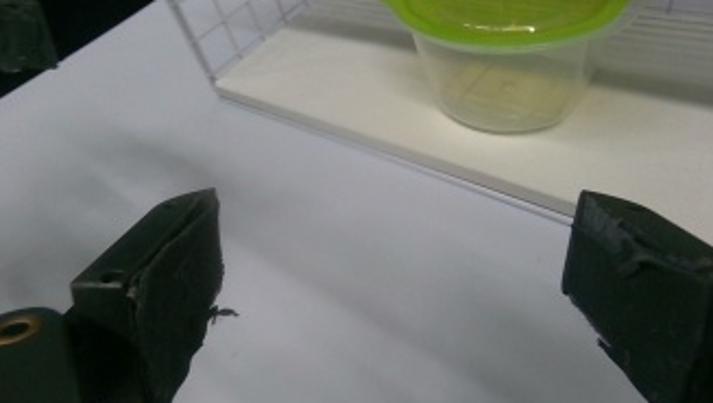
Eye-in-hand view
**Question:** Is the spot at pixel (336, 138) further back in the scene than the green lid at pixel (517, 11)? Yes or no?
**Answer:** yes

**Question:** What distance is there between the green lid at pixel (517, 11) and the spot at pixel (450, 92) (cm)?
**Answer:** around 4.6 centimetres

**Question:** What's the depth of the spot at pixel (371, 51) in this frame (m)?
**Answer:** around 0.309 metres

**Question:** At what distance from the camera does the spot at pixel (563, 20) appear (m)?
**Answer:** around 0.182 metres

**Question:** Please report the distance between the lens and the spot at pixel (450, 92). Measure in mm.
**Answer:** around 226 millimetres

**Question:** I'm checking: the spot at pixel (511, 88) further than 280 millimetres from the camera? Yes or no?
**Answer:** no

